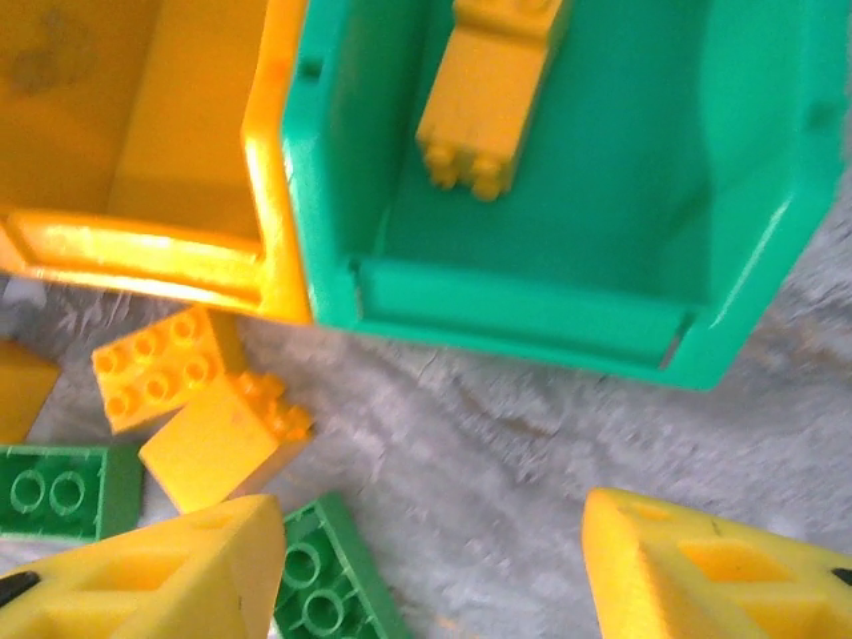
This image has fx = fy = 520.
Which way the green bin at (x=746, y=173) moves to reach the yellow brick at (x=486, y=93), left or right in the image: left.
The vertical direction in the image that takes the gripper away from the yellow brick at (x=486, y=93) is down.
